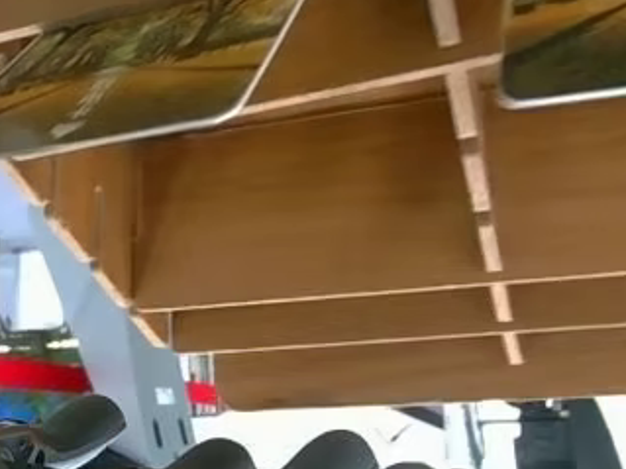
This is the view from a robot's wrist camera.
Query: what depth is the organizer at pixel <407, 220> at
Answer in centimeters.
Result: 23.2
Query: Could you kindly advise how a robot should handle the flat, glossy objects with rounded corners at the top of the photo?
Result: It should grip them gently by their edges so that the shiny faces aren't scratched.
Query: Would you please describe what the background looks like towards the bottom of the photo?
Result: The background has a bright white area, with a grey panel and some red to the left.
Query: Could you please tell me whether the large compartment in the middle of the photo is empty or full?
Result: The large compartment in the middle looks empty.
